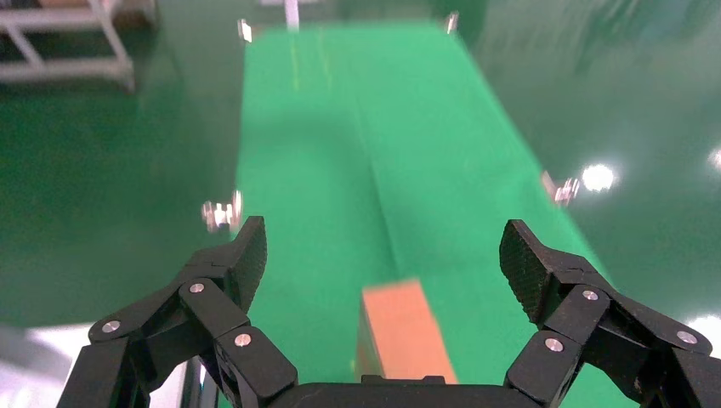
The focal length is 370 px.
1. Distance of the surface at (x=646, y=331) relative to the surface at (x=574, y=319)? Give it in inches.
I get 0.7in.
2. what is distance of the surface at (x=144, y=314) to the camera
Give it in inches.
The camera is 3.6in from the surface at (x=144, y=314).
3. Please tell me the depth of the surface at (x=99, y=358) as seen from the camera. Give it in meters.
The depth is 0.077m.
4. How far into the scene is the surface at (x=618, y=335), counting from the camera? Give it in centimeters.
About 9.2cm from the camera.
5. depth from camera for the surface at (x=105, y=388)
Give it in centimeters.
I'd estimate 7.0cm.
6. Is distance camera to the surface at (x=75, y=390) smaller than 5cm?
no
